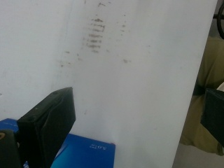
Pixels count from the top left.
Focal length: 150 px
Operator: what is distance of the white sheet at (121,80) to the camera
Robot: About 33.2 centimetres.
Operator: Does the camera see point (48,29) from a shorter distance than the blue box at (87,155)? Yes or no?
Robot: no
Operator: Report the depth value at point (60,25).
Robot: 33.1 centimetres, roughly.
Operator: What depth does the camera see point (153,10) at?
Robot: It's 32.0 centimetres away.
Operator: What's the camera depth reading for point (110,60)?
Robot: 33.0 centimetres from the camera.
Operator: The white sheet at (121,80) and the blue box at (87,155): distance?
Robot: roughly 16.1 centimetres
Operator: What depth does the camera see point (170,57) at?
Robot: It's roughly 32.5 centimetres from the lens.
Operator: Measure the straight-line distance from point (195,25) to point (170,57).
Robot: Close to 8.9 centimetres.
